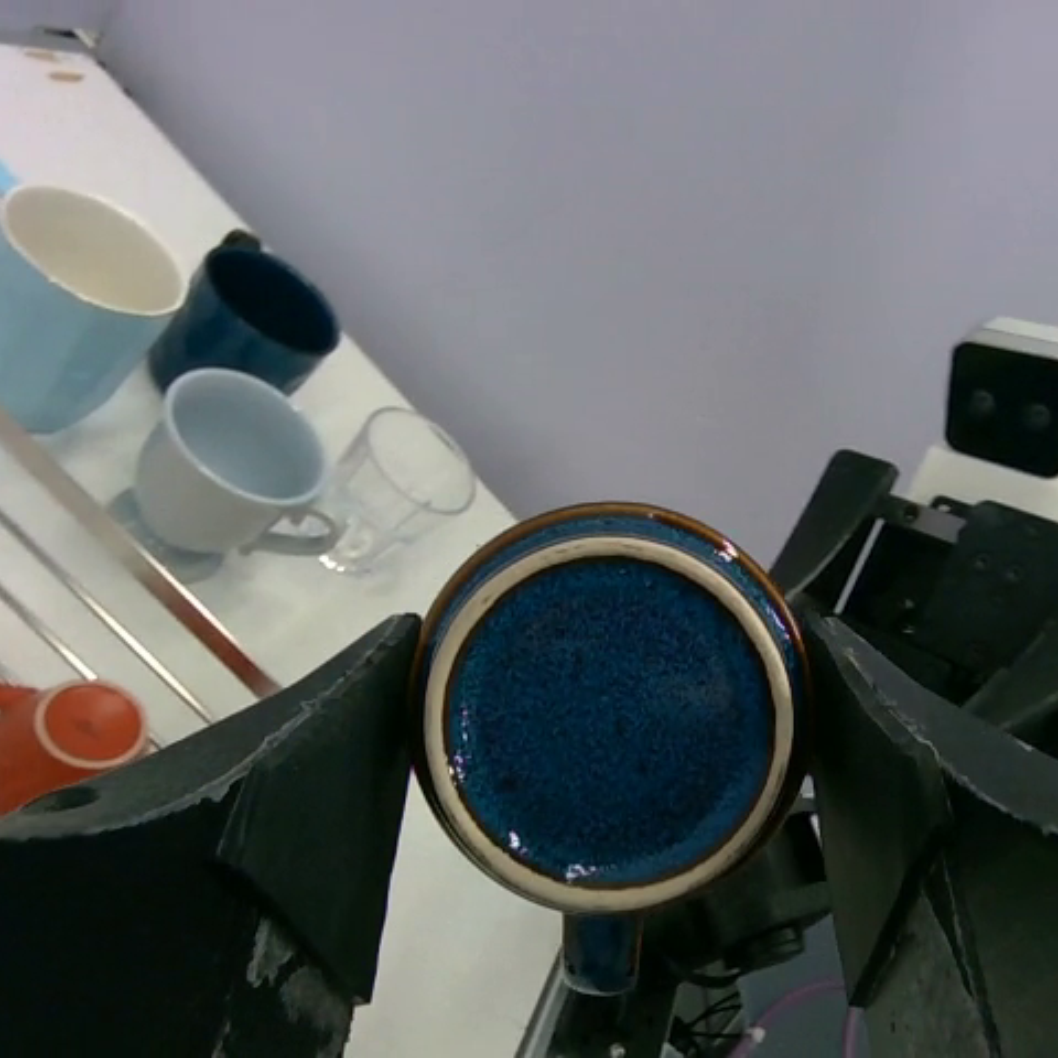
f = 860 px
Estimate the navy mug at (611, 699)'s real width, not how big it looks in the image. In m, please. 0.059 metres.
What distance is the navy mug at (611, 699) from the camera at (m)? 0.123 metres.
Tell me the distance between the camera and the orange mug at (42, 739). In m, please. 0.301 metres.
